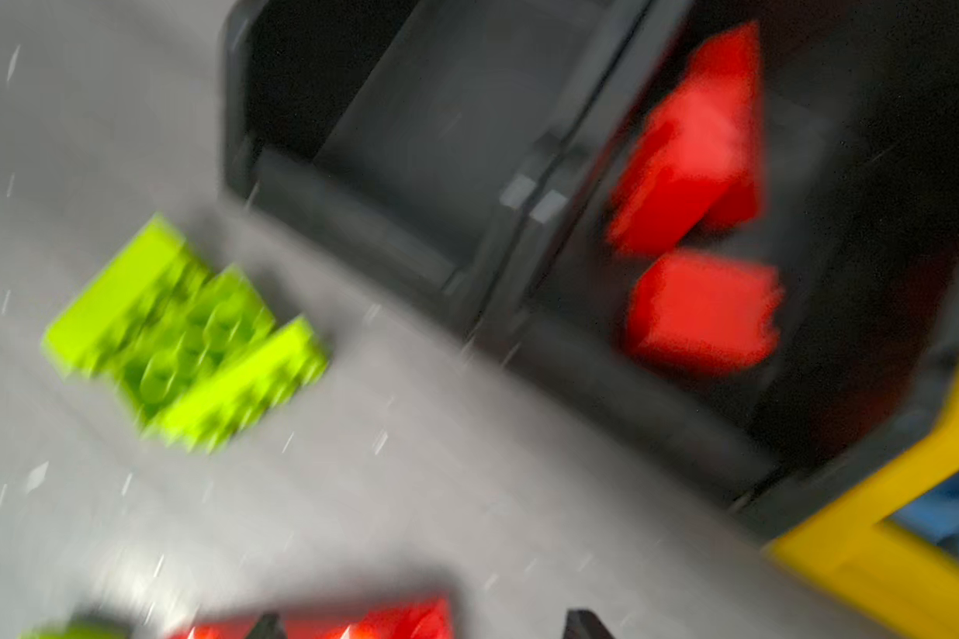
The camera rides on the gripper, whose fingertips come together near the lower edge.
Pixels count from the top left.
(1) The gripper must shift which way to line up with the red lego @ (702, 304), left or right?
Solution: right
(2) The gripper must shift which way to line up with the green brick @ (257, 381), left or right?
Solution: left
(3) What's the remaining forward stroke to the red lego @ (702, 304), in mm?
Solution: 105
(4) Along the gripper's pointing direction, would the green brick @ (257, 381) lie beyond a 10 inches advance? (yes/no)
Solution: no
